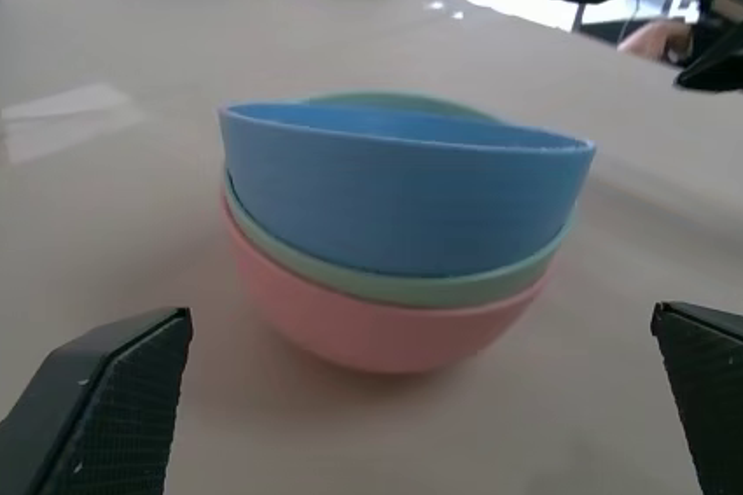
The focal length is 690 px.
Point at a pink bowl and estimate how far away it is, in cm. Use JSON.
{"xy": [376, 331], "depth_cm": 23.0}
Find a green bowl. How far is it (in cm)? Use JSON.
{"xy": [427, 287], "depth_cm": 22.0}
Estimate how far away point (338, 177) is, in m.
0.20
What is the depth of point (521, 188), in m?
0.21
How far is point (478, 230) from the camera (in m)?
0.21
